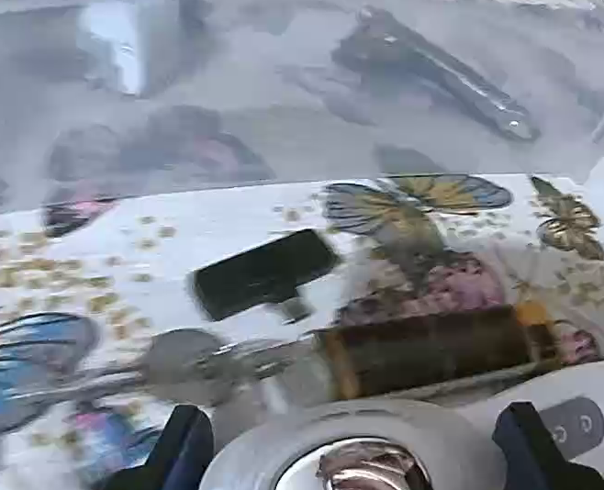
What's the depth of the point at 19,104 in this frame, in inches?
5.5 in
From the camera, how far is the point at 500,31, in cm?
16.7 cm
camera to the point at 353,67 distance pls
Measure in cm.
16.6 cm
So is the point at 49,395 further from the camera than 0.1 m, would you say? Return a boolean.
true
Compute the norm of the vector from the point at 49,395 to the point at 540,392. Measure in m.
0.127 m
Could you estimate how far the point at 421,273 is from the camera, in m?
0.181 m
